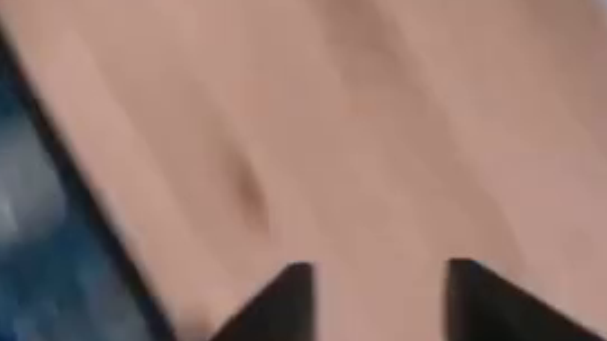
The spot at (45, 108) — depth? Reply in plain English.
The depth of the spot at (45, 108) is 38.0 centimeters.
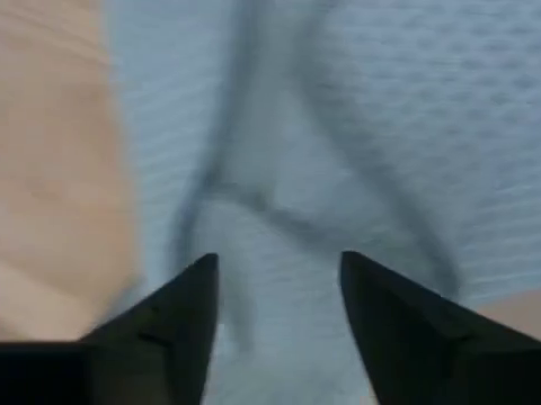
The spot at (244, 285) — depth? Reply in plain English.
The depth of the spot at (244, 285) is 16.0 centimeters.
